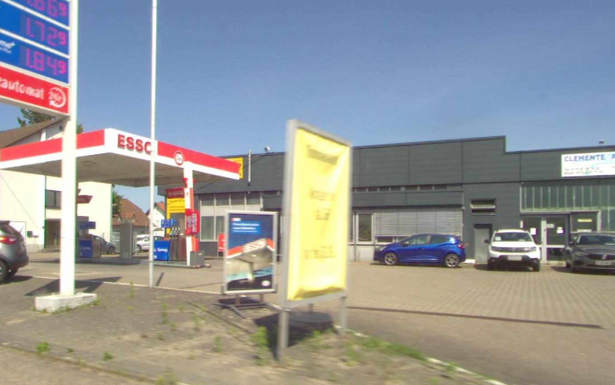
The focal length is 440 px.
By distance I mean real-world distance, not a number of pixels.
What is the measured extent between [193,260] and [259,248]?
1140 cm

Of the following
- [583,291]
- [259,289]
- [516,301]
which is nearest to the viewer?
[259,289]

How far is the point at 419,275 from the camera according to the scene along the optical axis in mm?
15186

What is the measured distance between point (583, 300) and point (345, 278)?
708cm

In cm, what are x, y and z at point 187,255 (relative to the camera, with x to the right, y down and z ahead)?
(-502, 254, 1796)

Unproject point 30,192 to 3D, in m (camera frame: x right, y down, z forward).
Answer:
(-20.61, -0.05, 31.03)

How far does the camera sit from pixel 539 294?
10.7 metres

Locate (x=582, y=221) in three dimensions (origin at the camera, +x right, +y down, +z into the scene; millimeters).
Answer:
(14630, 1584, 25327)

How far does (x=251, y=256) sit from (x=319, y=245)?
2414 millimetres

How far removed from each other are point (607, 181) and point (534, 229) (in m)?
3.56

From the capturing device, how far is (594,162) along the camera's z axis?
865 inches

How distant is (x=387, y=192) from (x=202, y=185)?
1204cm

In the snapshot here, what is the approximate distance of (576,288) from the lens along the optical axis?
12099 millimetres

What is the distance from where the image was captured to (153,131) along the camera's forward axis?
9.26 meters

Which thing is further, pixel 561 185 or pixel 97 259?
pixel 561 185

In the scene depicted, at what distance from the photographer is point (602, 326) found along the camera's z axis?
683cm

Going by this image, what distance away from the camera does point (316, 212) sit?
454 centimetres

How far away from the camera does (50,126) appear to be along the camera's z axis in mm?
32917

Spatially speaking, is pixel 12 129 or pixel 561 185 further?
pixel 12 129

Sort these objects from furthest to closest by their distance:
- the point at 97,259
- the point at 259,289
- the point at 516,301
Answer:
the point at 97,259, the point at 516,301, the point at 259,289

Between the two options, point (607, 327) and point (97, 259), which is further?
point (97, 259)

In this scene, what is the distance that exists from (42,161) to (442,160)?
18.8m

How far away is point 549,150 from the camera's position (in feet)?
73.9
